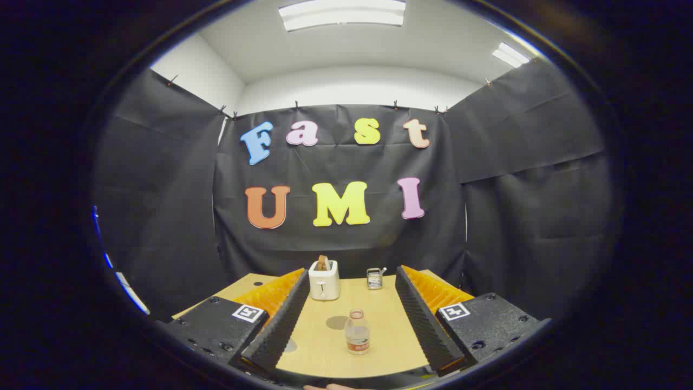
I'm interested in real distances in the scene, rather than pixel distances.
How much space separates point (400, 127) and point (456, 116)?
0.518m

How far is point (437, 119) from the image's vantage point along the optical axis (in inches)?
50.25

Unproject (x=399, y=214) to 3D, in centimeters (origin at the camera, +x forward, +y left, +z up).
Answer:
(110.7, -30.9, -9.3)

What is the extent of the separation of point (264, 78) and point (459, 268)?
310.7 cm

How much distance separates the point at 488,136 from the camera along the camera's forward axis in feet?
2.830

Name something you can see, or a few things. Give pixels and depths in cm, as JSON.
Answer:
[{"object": "dark disc", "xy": [337, 323], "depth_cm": 49.8}]

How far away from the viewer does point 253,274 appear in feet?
2.986

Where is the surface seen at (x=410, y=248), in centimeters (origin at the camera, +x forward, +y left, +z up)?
(107.7, -38.5, -35.0)

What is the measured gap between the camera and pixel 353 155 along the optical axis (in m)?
1.175

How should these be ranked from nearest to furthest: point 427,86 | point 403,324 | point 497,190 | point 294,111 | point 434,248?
point 403,324
point 497,190
point 434,248
point 294,111
point 427,86

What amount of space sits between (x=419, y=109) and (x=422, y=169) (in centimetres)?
70.0

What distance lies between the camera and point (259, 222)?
104.0 centimetres

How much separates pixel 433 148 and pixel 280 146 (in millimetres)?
1146

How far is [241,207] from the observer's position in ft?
3.453

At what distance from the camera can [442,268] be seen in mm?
1069

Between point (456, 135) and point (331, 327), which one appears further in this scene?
point (456, 135)

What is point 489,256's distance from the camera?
87.5 cm

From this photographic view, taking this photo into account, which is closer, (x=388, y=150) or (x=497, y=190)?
(x=497, y=190)
